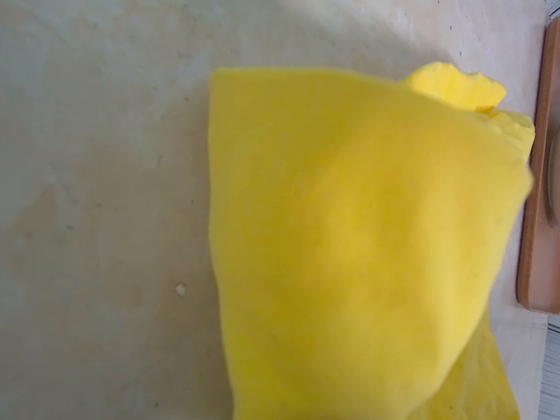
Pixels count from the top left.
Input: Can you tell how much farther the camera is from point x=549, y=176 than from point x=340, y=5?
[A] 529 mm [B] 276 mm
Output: [B]
